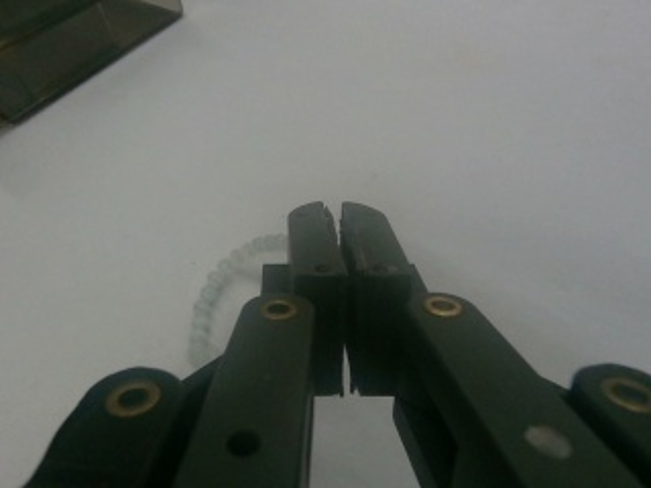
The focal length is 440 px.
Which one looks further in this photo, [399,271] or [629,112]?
[629,112]

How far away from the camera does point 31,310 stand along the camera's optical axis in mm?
161

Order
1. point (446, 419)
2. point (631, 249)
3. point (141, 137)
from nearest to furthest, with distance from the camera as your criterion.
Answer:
1. point (446, 419)
2. point (631, 249)
3. point (141, 137)

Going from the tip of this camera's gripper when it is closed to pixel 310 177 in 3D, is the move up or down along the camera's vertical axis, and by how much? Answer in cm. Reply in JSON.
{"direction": "up", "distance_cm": 3.5}

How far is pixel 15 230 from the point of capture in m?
0.186

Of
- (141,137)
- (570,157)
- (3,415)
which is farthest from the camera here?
(141,137)

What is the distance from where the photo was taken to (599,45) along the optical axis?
0.761 ft

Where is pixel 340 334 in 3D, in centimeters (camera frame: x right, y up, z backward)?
(0.3, -1.6, -8.1)

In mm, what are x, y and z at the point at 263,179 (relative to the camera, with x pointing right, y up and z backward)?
(-27, 28, -192)

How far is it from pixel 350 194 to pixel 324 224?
0.087 metres

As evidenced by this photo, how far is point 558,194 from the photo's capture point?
0.575 ft

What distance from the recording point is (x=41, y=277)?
169 mm

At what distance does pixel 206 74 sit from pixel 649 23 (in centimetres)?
23.7

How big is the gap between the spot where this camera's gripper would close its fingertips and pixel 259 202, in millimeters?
81

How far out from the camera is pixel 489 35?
0.246 meters

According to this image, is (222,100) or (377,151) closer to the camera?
(377,151)

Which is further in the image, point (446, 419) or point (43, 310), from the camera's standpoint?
point (43, 310)

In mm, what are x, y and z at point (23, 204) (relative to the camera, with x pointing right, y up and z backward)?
(-140, 18, -196)

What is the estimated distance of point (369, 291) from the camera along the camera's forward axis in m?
0.078

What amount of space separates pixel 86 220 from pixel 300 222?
13.2 centimetres

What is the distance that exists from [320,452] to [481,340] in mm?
77

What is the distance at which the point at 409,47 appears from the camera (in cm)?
24.5

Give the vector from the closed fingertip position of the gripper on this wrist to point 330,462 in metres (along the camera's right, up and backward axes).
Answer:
(-0.001, -0.055, -0.010)

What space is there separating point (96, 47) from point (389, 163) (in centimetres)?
19.1

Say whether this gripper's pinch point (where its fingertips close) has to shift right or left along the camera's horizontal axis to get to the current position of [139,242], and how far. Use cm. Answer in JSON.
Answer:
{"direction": "left", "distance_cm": 7.8}

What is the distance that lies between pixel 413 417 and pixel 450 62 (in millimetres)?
207

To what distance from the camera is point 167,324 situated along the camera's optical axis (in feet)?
0.501
